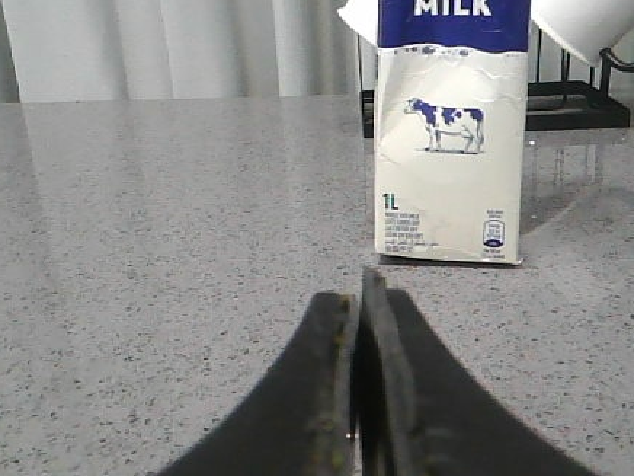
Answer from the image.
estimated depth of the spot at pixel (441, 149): 344 mm
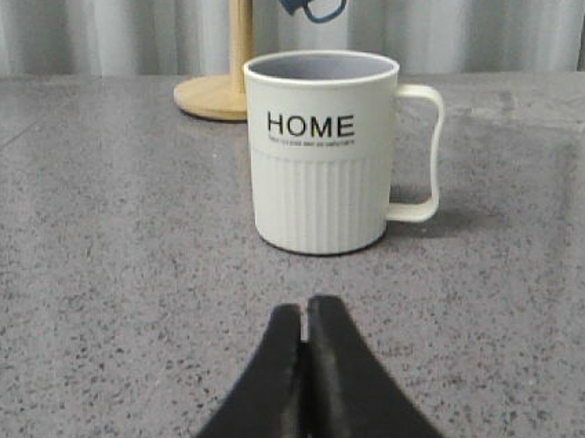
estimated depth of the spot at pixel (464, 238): 388 mm
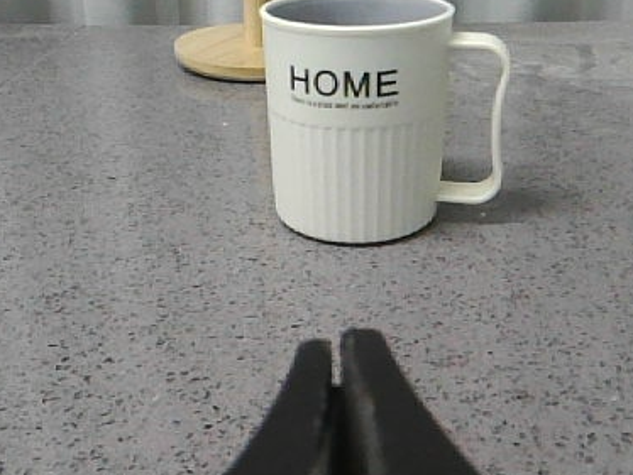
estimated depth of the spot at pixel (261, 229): 383 mm
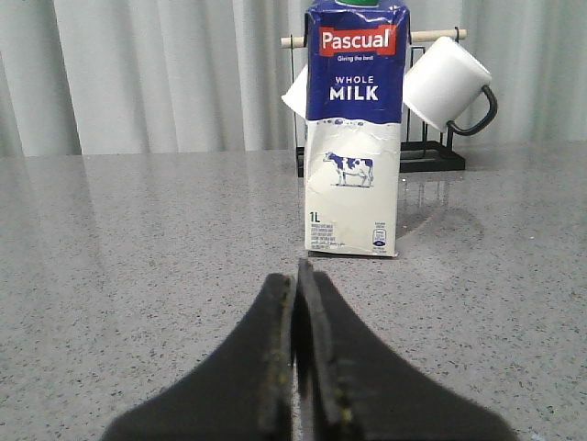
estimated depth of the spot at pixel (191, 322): 297 mm
